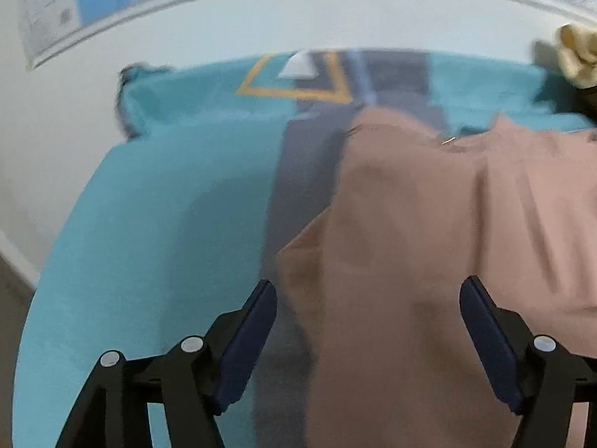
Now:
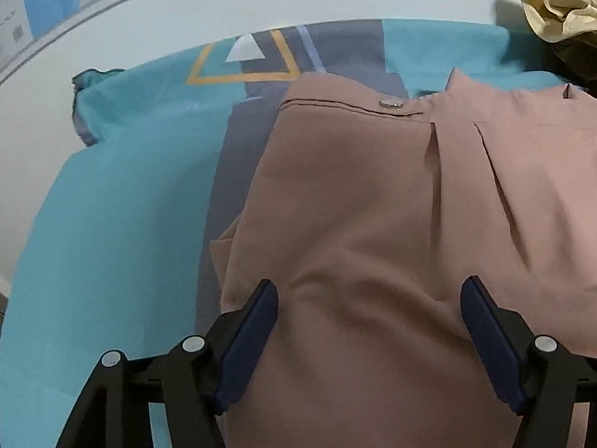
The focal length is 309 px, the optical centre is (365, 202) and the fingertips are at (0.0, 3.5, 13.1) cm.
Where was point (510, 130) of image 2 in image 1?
[542, 168]
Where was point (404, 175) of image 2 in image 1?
[449, 203]
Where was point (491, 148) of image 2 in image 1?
[525, 183]
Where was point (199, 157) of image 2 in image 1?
[251, 168]
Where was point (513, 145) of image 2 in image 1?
[544, 181]
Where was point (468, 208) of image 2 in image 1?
[503, 235]
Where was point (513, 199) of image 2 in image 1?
[541, 230]
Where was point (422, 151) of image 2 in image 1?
[466, 182]
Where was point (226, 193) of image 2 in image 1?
[283, 206]
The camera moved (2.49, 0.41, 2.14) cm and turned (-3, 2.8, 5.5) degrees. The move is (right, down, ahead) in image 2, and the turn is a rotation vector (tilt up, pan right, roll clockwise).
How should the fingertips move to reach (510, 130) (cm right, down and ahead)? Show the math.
Same point in image 1: (542, 168)
Lens distortion: too large to triangulate
Depth ≈ 16.5 cm
Right of the camera ≈ 8.6 cm
Down from the camera ≈ -4.3 cm
Offset = (right, down, depth) − fingertips = (8.6, -4.3, 16.5) − (0.0, 3.5, 13.1) = (8.6, -7.8, 3.4) cm
Is that point where the fingertips would close? no
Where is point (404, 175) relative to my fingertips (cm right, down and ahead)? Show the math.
Same point in image 1: (449, 203)
Lens distortion: too large to triangulate
Depth ≈ 13.9 cm
Right of the camera = (x − centre x) × depth / focal length = (404 − 365) × 13.9 / 309 = 1.8 cm
Down from the camera = (y − centre y) × depth / focal length = (175 − 202) × 13.9 / 309 = -1.2 cm
Offset = (right, down, depth) − fingertips = (1.8, -1.2, 13.9) − (0.0, 3.5, 13.1) = (1.8, -4.7, 0.8) cm
Is that point where the fingertips would close? no
